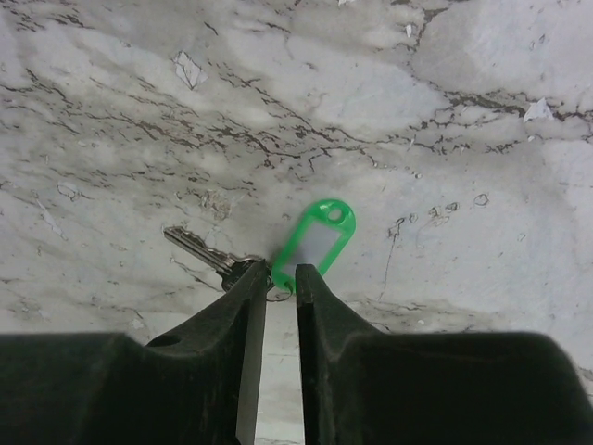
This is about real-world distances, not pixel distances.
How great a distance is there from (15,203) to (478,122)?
0.593 ft

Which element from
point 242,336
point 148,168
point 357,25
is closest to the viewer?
point 242,336

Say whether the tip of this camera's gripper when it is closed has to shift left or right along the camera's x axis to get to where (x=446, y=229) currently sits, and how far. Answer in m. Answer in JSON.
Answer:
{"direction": "right", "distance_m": 0.069}

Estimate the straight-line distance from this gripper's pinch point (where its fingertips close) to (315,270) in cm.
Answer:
2.1

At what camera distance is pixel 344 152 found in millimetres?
136

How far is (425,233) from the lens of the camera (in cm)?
15.5

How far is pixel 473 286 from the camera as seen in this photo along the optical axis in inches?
6.70

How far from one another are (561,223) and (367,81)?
10.5 centimetres

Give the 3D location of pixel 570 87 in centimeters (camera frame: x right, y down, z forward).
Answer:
(9.5, -4.7, 12.5)

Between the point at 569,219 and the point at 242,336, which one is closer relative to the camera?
the point at 242,336

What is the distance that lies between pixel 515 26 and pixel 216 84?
0.325 feet

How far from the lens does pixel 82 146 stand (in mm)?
132

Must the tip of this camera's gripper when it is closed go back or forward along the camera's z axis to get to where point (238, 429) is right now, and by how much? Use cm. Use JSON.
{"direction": "back", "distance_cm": 7.3}

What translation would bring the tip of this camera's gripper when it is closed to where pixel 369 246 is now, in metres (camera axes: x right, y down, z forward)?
(0.037, -0.009, 0.008)

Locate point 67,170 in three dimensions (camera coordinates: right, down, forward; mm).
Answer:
(-88, -20, 137)

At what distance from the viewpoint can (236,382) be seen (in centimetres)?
7.1

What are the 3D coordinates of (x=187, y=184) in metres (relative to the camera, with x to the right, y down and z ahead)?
(-0.043, -0.015, 0.141)

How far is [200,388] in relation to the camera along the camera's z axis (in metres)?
0.052

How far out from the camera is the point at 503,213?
0.151 meters

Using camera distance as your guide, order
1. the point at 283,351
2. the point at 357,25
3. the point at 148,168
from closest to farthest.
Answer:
the point at 357,25 < the point at 148,168 < the point at 283,351

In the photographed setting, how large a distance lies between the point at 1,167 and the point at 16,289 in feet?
0.204

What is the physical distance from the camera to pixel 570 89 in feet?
0.413

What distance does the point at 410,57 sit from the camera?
0.392 ft

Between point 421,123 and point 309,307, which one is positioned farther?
point 421,123

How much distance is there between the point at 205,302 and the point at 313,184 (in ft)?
0.256

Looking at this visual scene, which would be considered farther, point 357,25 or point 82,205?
point 82,205

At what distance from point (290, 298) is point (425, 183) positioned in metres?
0.079
